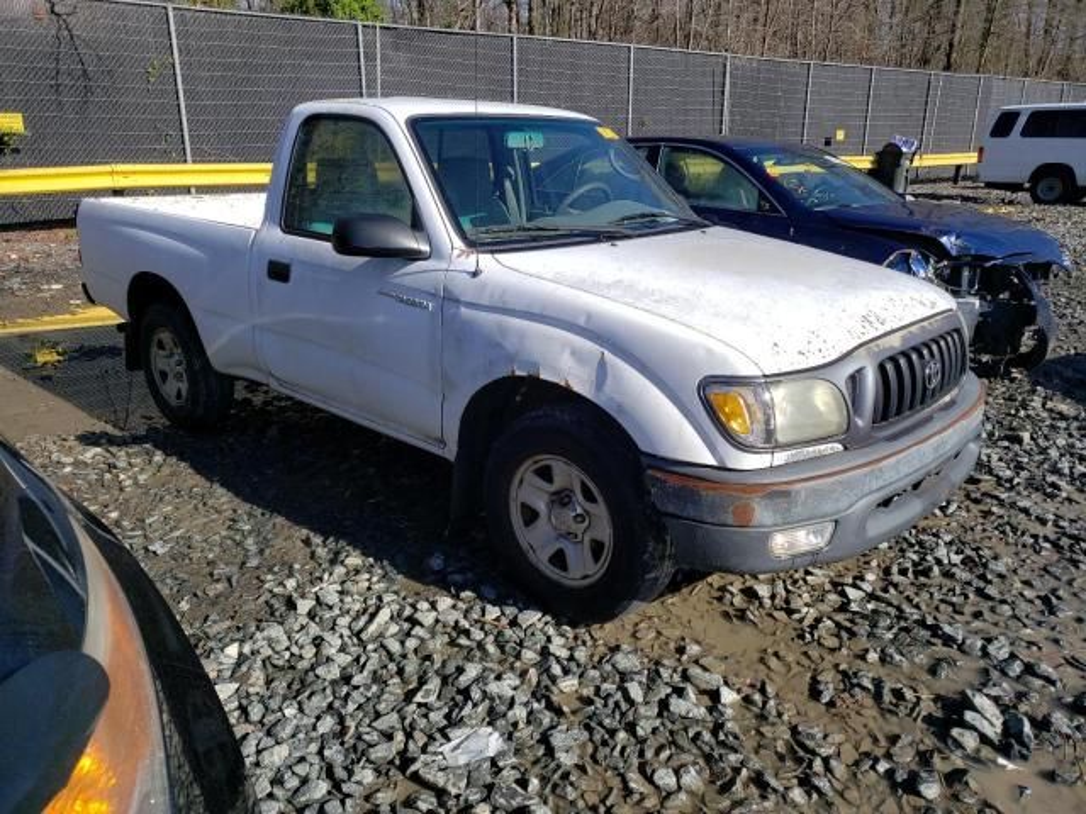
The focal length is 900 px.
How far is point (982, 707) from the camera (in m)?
2.904
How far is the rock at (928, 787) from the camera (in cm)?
259.6
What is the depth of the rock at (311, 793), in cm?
254.7
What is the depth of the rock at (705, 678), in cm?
305.5
